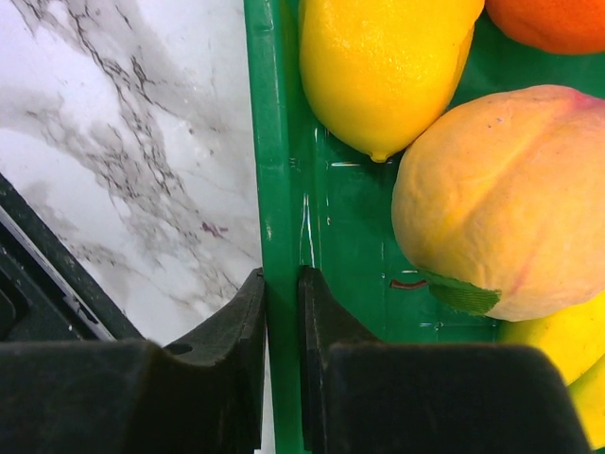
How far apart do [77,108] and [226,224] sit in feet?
0.334

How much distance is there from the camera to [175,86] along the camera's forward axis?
18.7 cm

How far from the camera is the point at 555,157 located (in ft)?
0.354

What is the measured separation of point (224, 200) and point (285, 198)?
3.02 inches

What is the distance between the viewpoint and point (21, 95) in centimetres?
20.0

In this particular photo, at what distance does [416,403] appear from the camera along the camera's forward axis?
0.097ft

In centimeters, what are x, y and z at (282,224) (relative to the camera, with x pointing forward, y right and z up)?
(12.6, -0.8, 0.2)

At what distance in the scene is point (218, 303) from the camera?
0.202 meters

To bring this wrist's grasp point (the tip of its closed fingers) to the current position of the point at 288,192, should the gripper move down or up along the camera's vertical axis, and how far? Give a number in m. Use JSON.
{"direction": "up", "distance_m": 0.032}

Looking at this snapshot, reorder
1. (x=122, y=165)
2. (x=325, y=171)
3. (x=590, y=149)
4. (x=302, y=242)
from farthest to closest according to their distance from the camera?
(x=122, y=165), (x=325, y=171), (x=302, y=242), (x=590, y=149)

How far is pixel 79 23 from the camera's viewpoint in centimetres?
18.8

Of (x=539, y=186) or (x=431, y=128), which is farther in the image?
(x=431, y=128)

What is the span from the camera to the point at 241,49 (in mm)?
179

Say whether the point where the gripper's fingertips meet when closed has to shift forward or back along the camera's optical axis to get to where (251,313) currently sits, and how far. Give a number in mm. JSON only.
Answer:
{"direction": "back", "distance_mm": 52}

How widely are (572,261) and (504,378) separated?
9.9cm

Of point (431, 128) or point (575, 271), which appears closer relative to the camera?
point (575, 271)

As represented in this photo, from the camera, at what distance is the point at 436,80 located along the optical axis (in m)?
0.123

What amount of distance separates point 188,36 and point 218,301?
137 millimetres

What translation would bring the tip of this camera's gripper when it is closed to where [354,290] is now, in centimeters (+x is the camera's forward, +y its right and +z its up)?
(3.6, 3.1, -1.1)

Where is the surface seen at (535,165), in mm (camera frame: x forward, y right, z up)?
(108, 68, 19)

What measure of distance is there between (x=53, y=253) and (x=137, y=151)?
0.095 meters

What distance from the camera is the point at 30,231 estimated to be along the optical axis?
0.742 ft

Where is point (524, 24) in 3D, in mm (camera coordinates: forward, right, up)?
(135, 81, 76)

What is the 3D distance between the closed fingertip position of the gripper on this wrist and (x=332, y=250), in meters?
0.040

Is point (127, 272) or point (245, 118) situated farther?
point (127, 272)

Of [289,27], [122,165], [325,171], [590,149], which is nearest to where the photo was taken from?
[590,149]
